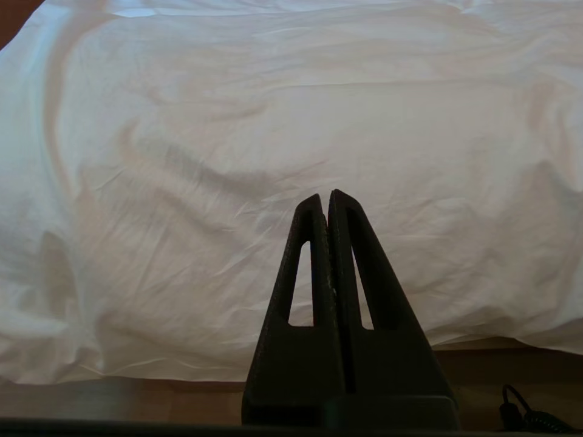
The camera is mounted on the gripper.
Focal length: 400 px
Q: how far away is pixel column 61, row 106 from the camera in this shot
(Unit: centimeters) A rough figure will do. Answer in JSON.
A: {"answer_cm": 40}
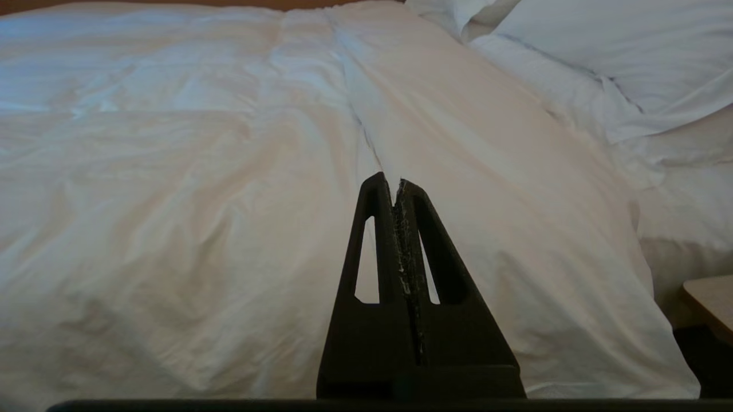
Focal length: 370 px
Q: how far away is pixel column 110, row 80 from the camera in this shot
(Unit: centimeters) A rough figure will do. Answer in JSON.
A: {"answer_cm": 81}
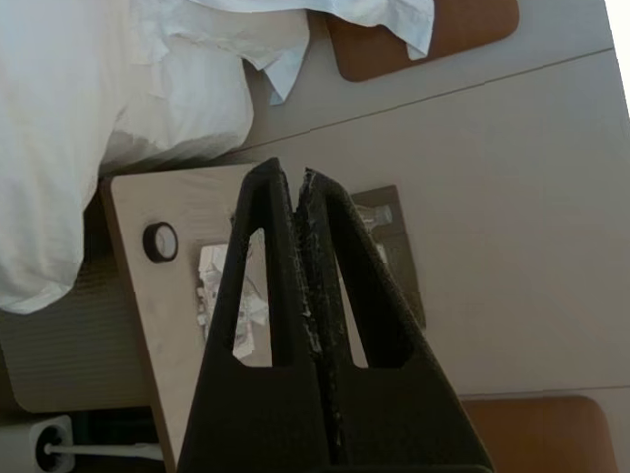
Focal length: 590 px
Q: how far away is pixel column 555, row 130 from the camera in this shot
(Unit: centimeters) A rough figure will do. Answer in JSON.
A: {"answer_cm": 106}
